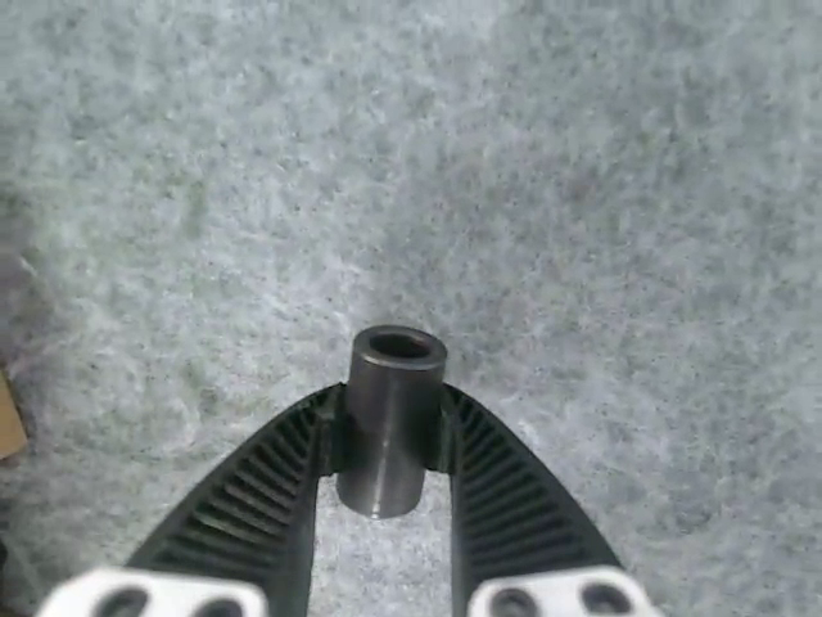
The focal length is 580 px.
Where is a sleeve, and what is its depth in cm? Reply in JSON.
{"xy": [389, 445], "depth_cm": 11.5}
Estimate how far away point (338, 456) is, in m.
0.117
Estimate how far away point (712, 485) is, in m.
0.146
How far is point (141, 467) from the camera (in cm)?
15.3
